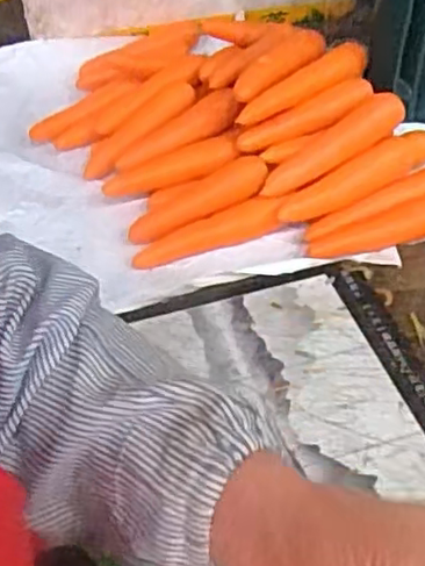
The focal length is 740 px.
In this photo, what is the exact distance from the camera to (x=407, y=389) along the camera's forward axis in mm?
626

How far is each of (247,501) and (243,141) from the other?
19.55 inches

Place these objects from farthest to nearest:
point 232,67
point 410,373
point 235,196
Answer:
point 232,67, point 235,196, point 410,373

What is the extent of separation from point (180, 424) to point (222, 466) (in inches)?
1.13

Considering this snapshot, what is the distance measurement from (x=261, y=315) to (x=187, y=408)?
13.34 inches

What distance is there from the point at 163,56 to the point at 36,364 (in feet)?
2.014

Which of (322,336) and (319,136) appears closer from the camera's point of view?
(322,336)

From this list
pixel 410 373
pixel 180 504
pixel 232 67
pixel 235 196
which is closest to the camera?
pixel 180 504

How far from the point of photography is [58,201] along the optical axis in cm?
78.4

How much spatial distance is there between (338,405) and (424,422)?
0.217 ft

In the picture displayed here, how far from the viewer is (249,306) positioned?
68.3 cm

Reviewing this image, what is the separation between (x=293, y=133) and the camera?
0.747m

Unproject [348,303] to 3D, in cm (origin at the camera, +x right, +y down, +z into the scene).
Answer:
(12.2, 1.7, 69.1)

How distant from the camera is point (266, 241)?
742 mm

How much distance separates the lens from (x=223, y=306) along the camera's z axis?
68.3 cm

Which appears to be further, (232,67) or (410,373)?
(232,67)

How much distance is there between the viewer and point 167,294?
0.694 meters

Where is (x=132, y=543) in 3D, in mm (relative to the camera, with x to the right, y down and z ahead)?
(-37, 117, 348)

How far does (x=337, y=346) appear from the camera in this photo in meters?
0.653

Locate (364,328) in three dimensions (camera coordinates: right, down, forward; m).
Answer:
(0.131, 0.038, 0.668)

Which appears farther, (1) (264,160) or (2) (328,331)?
(1) (264,160)

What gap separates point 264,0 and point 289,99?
1.062 ft

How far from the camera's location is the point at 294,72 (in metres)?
0.763
